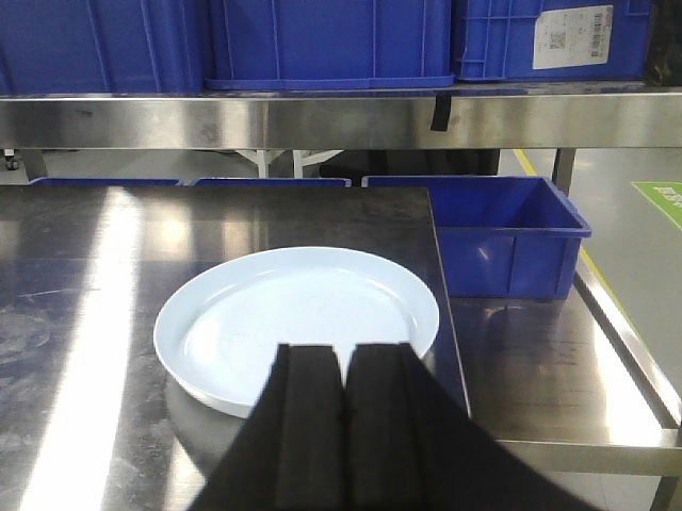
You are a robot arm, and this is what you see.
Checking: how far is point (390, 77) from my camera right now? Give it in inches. 27.5in
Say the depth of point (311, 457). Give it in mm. 79mm
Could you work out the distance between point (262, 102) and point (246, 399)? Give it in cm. 35.1cm
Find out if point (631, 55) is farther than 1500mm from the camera no
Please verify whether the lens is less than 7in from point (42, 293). no
